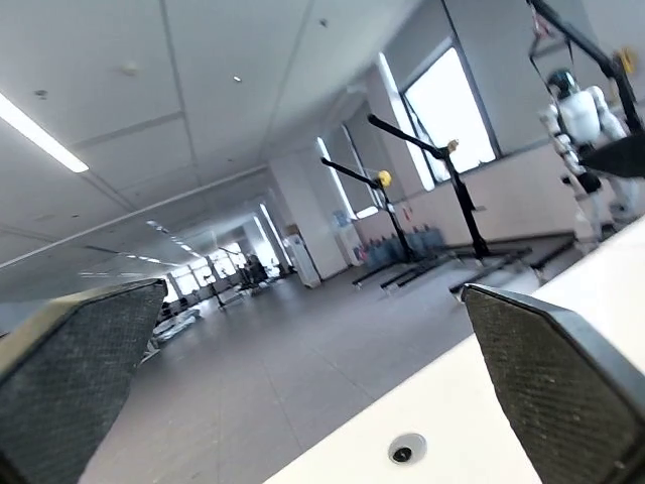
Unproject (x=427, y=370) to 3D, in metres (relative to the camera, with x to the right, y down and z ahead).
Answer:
(0.206, 0.208, 0.600)

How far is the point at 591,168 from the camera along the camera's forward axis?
191 millimetres

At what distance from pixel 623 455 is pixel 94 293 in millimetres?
101

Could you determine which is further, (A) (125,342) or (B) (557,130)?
(B) (557,130)

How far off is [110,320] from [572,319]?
0.323 ft

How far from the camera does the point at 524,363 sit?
69 millimetres

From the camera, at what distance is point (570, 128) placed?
5.843 ft

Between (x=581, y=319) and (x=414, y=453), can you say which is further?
(x=414, y=453)

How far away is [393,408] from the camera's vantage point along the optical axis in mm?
540

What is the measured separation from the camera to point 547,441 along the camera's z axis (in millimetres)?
61

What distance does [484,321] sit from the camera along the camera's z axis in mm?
86

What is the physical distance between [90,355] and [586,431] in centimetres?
9.5

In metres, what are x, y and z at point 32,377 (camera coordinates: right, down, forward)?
(-0.047, 0.019, 0.050)

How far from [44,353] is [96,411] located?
2.2cm

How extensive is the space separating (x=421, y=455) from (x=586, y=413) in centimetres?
45.8

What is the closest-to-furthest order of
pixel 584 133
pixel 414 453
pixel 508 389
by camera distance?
pixel 508 389
pixel 414 453
pixel 584 133

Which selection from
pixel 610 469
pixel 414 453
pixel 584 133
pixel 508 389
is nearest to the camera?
pixel 610 469

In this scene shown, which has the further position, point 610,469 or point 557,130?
point 557,130

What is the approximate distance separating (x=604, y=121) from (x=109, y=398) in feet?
8.446

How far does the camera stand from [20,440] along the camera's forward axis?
0.155ft

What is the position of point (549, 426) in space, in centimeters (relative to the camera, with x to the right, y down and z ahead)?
(4.6, 3.2, 6.1)

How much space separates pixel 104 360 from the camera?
0.228 feet

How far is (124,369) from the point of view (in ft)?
0.254
